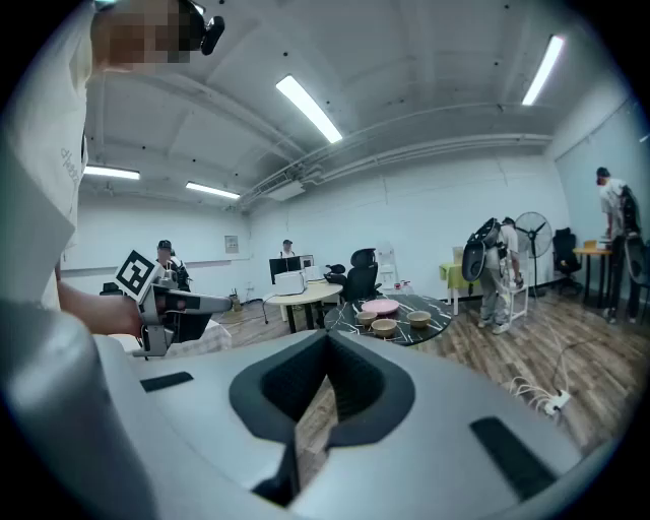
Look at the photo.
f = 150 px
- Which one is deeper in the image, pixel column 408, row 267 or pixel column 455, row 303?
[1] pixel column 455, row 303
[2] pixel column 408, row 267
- 2
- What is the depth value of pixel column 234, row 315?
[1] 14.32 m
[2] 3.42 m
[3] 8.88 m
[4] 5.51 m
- 2
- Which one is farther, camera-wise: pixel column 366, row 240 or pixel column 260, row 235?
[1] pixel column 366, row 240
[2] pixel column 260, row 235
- 2
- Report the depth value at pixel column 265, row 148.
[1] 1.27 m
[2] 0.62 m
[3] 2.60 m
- 3
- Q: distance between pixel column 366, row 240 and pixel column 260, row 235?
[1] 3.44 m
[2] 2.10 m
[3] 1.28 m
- 1
